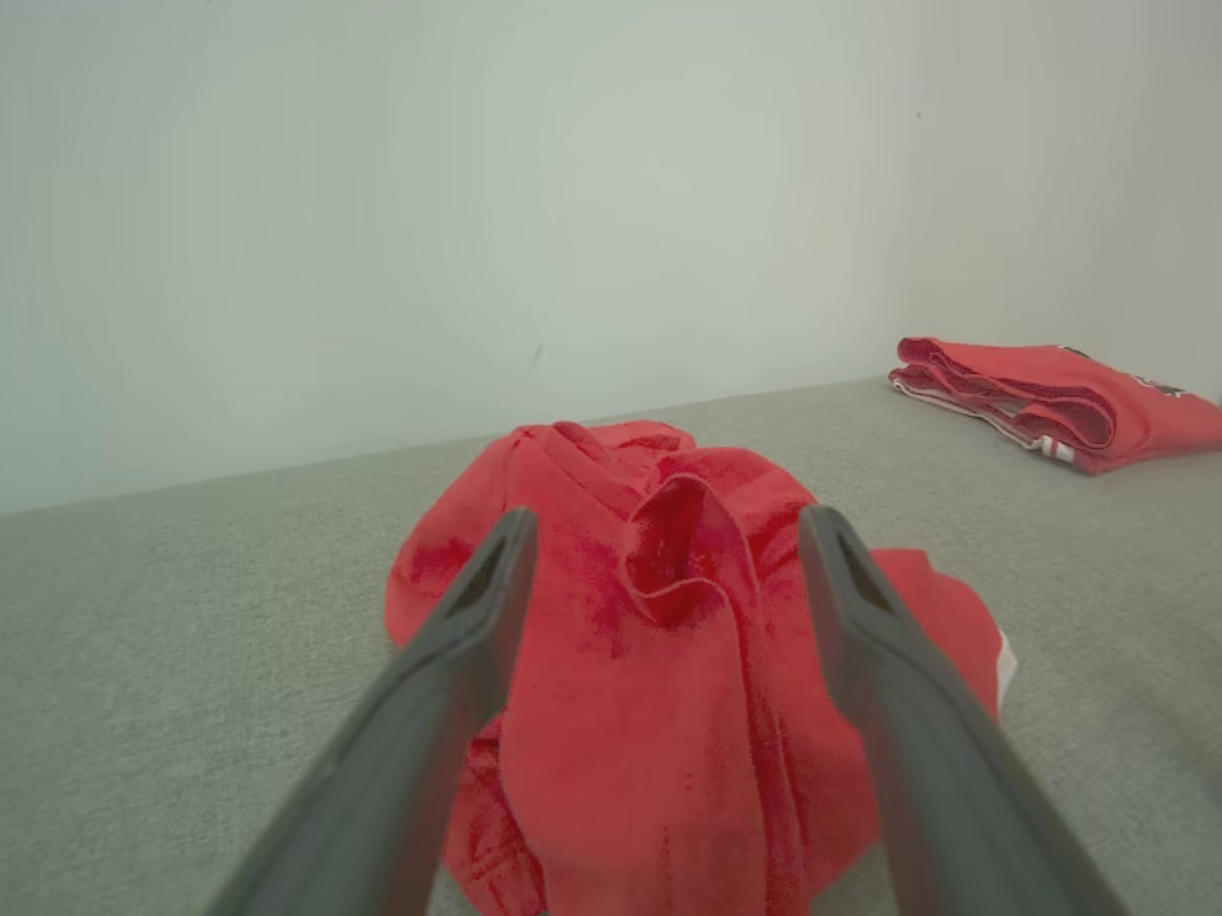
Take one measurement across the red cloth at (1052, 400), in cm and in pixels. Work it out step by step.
Actual span ~ 20.3 cm
Endpoints: (899, 343), (1189, 451)
Apparent span = sqrt((1189 - 899)**2 + (451 - 343)**2) = 309 px
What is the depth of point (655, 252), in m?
0.563
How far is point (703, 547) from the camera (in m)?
0.163
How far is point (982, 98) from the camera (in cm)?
63.1
